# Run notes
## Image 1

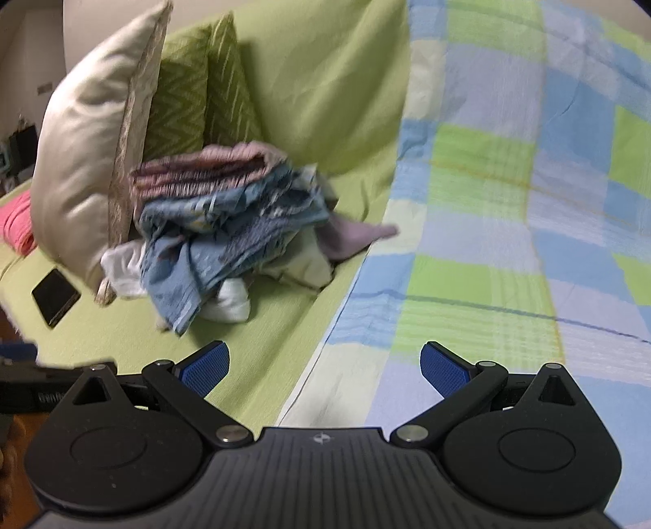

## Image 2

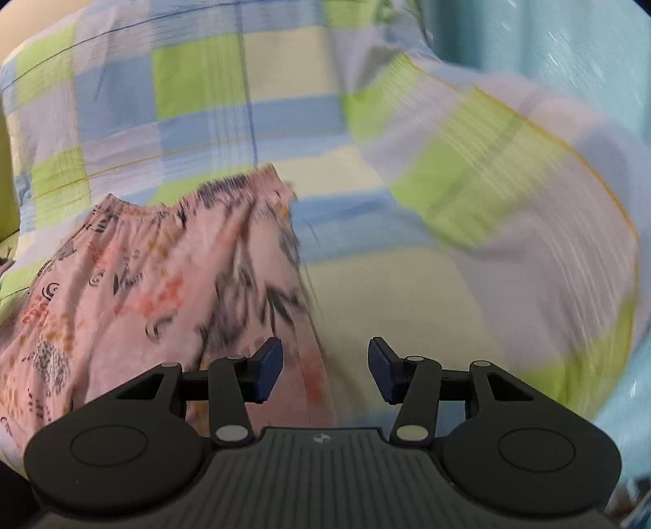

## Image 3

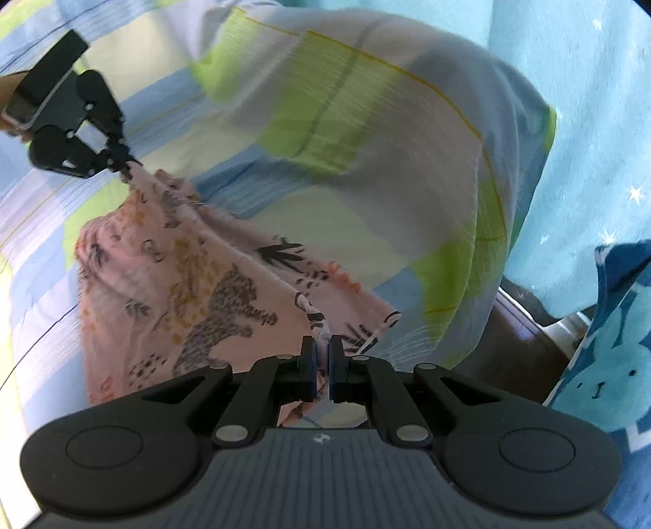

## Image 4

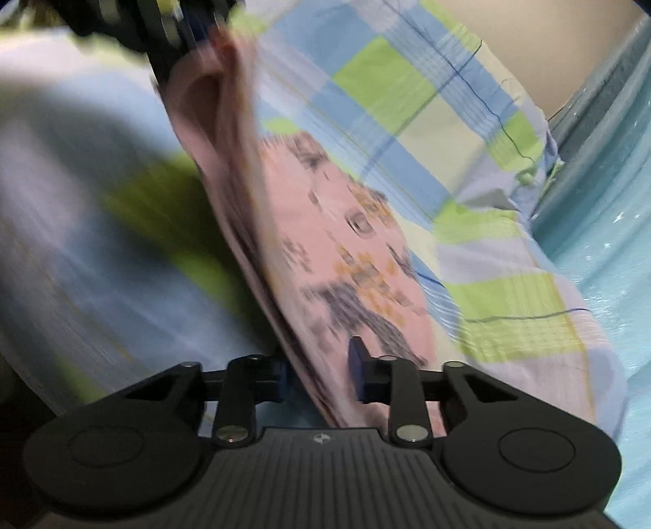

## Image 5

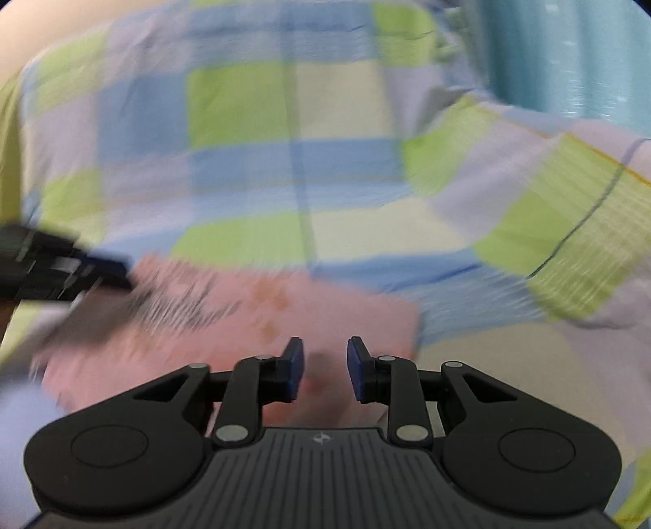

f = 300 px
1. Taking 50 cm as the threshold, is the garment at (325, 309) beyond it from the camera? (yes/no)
No
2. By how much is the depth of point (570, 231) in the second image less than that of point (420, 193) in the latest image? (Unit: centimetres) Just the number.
24.6
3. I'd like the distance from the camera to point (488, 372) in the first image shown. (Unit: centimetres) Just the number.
8.7
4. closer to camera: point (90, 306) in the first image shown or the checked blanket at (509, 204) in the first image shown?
point (90, 306) in the first image shown
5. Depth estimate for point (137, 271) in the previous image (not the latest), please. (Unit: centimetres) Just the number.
15.9
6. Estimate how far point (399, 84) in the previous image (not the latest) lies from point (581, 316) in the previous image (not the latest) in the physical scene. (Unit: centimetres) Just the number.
54.7
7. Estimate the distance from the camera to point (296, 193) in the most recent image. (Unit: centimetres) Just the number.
49.3
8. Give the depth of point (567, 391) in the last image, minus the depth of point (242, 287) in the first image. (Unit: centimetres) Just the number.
-17.3
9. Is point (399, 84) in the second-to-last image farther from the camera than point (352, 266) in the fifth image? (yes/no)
Yes
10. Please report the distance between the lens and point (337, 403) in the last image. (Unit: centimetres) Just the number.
15.9
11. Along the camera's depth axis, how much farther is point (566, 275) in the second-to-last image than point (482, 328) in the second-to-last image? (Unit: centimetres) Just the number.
12.5
